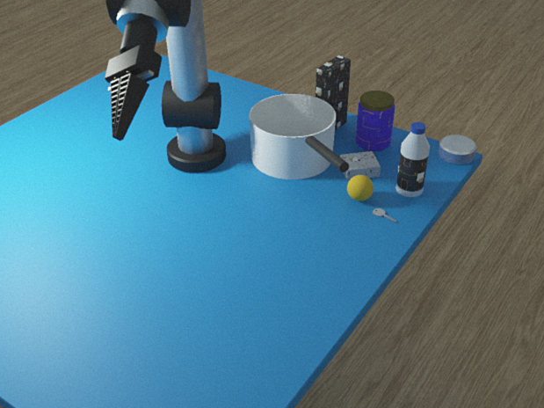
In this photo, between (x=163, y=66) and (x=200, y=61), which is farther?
(x=163, y=66)

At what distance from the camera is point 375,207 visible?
1.456 metres

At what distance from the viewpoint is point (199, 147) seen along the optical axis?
5.097 feet

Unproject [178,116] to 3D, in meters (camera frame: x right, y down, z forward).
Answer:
(-0.208, -0.195, 1.489)

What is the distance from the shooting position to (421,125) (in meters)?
1.407

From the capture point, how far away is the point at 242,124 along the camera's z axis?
1737 millimetres

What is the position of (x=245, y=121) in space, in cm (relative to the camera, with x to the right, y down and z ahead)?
(-6.9, -21.5, 174.8)

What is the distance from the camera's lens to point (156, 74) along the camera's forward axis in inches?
40.54

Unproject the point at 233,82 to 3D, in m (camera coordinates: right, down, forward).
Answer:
(-0.111, -0.351, 1.926)

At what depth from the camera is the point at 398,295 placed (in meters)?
2.312

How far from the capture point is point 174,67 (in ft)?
4.701

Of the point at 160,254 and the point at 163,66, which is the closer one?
the point at 160,254

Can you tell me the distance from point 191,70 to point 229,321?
556 mm

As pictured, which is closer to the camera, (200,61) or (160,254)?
(160,254)

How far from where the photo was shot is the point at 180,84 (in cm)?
145.4

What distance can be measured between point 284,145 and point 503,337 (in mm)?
1132

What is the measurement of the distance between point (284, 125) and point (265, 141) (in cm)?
18.7

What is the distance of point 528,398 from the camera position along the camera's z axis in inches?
77.84

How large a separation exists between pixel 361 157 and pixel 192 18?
499mm

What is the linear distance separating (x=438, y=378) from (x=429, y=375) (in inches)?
1.14

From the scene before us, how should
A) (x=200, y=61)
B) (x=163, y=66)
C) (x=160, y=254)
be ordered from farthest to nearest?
1. (x=163, y=66)
2. (x=200, y=61)
3. (x=160, y=254)

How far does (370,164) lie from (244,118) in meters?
0.399

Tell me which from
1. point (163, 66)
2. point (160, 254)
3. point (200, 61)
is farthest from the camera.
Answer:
point (163, 66)
